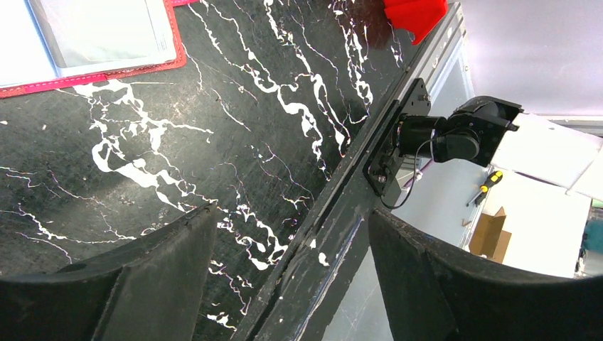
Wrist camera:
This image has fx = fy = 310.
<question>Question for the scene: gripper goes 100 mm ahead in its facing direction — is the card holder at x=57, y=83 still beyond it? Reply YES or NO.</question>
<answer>NO</answer>
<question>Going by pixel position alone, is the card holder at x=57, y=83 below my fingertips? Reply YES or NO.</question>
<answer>NO</answer>
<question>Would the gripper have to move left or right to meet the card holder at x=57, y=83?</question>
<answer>Left</answer>
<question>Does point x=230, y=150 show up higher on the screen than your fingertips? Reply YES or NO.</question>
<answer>YES</answer>
